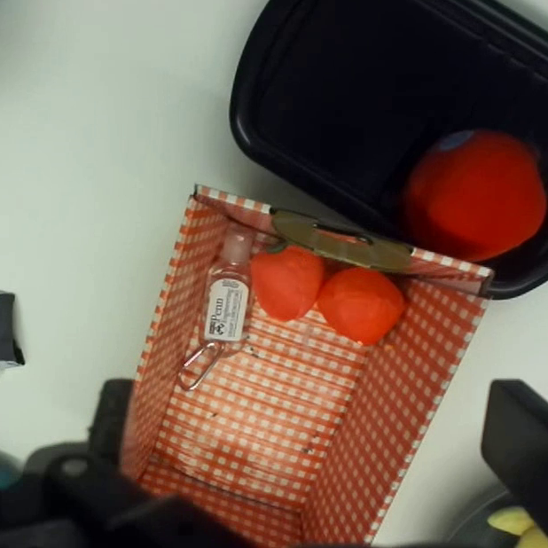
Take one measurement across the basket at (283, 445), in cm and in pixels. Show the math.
Real size ≈ 17.9 cm
Edges: (146, 339), (428, 425)
Size in pixels = √((428 - 146)² + (425 - 339)²) = 295 px
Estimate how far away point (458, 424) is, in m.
0.49
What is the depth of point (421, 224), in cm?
39.9
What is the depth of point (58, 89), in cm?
47.0
